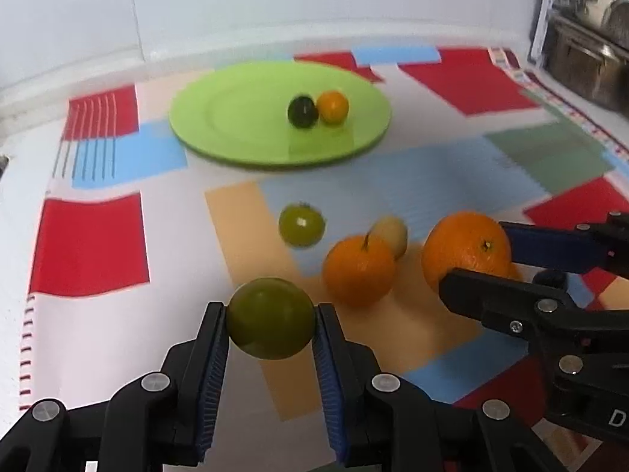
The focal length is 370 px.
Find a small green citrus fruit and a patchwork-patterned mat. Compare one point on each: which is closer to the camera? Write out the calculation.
Small green citrus fruit: pixel (271, 317), depth ~ 10.5 cm
Patchwork-patterned mat: pixel (94, 245), depth ~ 24.0 cm
Depths: 10.5 < 24.0
Answer: small green citrus fruit
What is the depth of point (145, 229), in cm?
25.4
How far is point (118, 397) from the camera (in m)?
0.069
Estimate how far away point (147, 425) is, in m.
0.062
